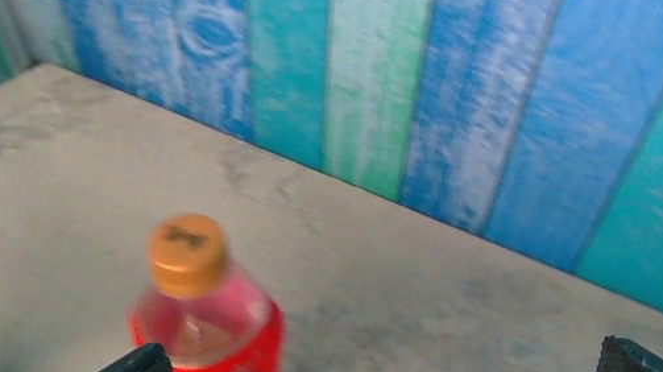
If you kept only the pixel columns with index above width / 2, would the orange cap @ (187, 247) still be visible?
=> no
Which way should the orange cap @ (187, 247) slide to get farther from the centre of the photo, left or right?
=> left
